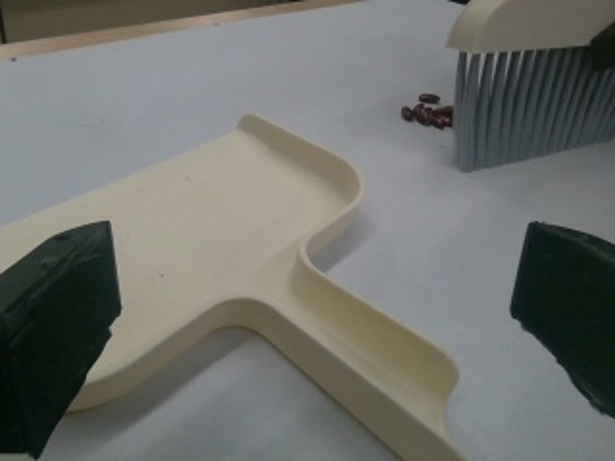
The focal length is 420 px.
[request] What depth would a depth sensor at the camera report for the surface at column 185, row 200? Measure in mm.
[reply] 200 millimeters
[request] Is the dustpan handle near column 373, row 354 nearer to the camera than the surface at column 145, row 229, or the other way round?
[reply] the dustpan handle near column 373, row 354
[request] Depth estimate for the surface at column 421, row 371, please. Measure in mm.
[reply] 139 millimeters
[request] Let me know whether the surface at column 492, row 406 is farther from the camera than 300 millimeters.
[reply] no
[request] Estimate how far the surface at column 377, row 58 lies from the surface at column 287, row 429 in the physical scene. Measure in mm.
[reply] 367 millimeters
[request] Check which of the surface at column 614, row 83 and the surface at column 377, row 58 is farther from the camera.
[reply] the surface at column 377, row 58
